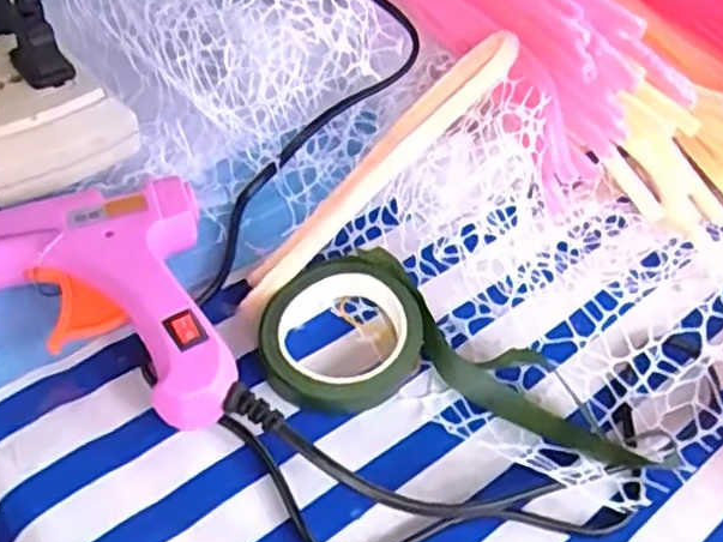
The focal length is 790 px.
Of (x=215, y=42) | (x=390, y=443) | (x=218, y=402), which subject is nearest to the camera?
(x=218, y=402)

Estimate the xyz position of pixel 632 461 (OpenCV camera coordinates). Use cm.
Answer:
(9.5, 6.6, 27.6)

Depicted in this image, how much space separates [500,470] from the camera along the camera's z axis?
27.9 centimetres

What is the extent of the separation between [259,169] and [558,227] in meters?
0.13

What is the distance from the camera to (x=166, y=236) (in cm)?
30.2

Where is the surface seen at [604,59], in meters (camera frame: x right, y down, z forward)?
(0.093, -0.081, 0.299)

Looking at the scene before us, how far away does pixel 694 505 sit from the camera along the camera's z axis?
0.917 feet

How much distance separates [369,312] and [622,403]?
0.10 m

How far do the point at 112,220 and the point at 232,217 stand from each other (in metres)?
0.06

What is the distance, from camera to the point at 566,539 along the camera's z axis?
266 mm

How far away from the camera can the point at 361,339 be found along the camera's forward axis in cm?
30.7

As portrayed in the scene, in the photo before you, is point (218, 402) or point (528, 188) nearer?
point (218, 402)

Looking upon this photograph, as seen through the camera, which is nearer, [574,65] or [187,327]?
[187,327]

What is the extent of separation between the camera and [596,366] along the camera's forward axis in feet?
0.98

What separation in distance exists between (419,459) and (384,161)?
112 millimetres

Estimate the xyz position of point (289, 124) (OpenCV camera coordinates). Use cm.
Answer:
(-3.2, -6.5, 34.8)

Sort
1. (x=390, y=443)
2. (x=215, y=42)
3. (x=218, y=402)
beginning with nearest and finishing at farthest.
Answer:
(x=218, y=402) → (x=390, y=443) → (x=215, y=42)

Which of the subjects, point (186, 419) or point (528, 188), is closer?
point (186, 419)

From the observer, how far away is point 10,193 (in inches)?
12.37

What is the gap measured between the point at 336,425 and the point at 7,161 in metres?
0.16

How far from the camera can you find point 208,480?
26.4cm

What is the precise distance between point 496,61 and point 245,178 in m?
0.12

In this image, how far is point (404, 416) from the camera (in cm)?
28.9
